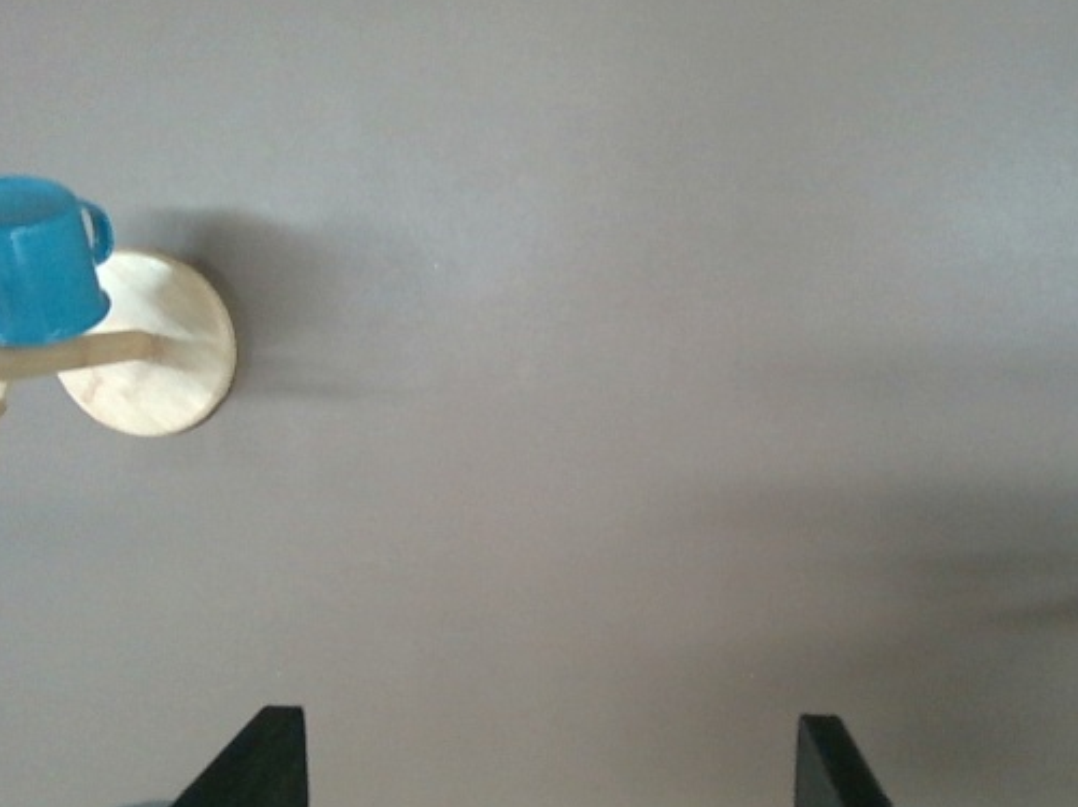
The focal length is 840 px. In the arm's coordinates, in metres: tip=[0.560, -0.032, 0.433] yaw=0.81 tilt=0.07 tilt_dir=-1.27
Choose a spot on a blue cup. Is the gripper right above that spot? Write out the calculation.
Blue cup: at (26, 244)
Where the gripper would land: (610, 443)
Error right in the picture ≈ -0.299 m
Error up in the picture ≈ 0.132 m
Picture right, in the arm's axes = (cos(yaw), sin(yaw)) = (cos(0.81), sin(0.81)) = (0.689, 0.724)
Picture up, in the arm's axes = (-sin(yaw), cos(yaw)) = (-0.724, 0.689)
Move = error right * picture right + error up * picture up = -0.299 * (0.689, 0.724) + 0.132 * (-0.724, 0.689) = (-0.302, -0.126) m
New position = tip + move = (0.560, -0.032) + (-0.302, -0.126) = (0.258, -0.158) m
Length of the move = sqrt((-0.302)^2 + (-0.126)^2) = 0.327 m
Lined up (within 0.02 m)? 0.327 >= 0.02, so no
